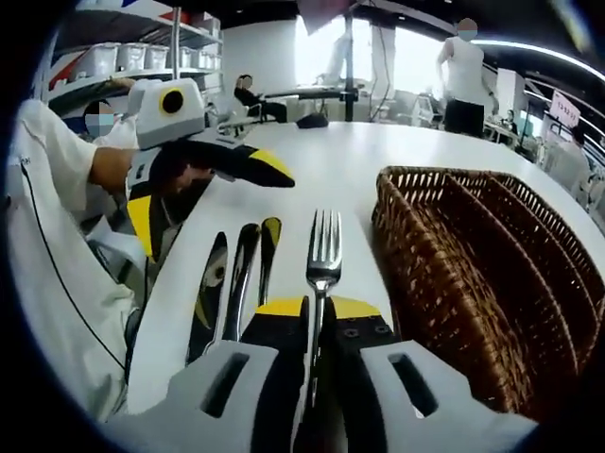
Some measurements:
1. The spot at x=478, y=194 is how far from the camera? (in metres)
0.192 metres
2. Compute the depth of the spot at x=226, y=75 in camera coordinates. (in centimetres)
310.8 centimetres
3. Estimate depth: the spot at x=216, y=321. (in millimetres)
103 millimetres
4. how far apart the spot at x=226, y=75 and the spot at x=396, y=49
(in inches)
142.2 inches
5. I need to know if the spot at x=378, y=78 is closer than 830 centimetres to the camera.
yes
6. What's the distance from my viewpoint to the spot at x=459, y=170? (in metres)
0.174 metres
